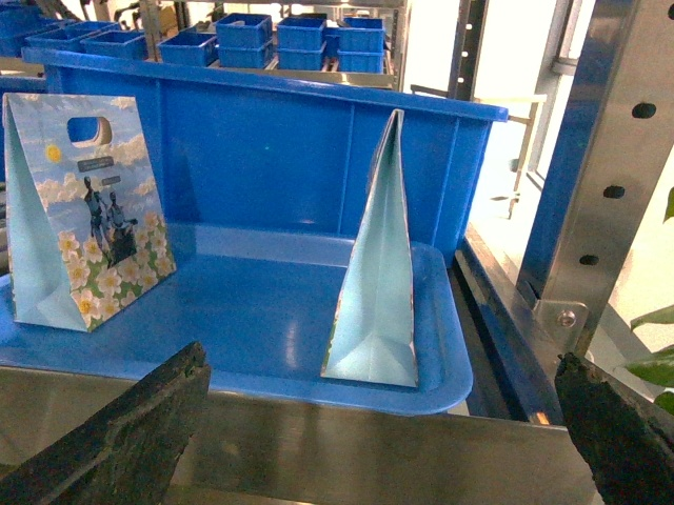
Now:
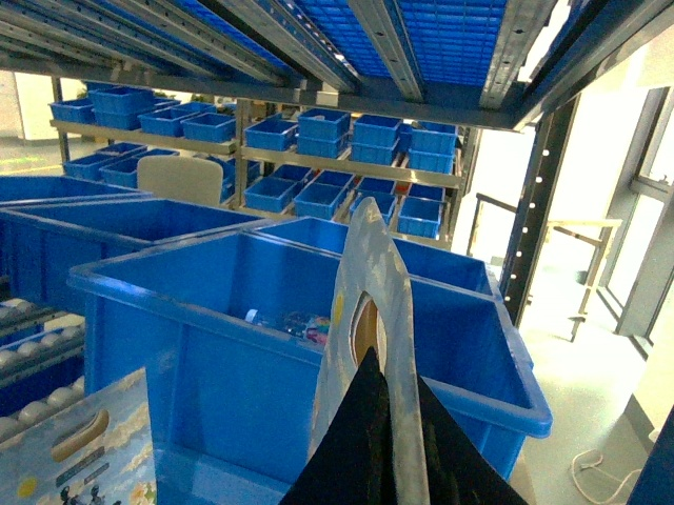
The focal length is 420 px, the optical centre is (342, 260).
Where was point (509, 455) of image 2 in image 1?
[476, 149]
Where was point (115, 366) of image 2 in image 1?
hidden
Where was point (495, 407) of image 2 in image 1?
[461, 99]
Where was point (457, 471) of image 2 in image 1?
on the gripper
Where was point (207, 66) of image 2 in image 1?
out of view
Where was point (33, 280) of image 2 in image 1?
out of view
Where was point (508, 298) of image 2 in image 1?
hidden
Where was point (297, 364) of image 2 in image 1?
[279, 99]
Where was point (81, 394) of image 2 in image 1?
hidden
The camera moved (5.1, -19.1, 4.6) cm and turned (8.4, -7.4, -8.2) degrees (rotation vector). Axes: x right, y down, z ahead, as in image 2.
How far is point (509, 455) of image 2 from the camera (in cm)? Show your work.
In image 1: (476, 149)
Lens distortion: small
With the camera's turn undone = (476, 149) rotated by (-8.4, 7.4, 8.2) degrees = (545, 233)
Disparity in y = 233 − 455 = -222 px
Pixels from centre = 233 − 260 = -27 px
Depth = (focal length × move down − pixels from centre × move ahead) ÷ disparity = (420 × (-19.1) − (-27) × 4.6) ÷ (-222) = (-8022 − (-124.2)) ÷ (-222) = -7897.8 ÷ (-222) = 35.6 cm
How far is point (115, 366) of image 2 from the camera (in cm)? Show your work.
In image 1: hidden, so can't triangulate
Depth ≈ 43.7 cm
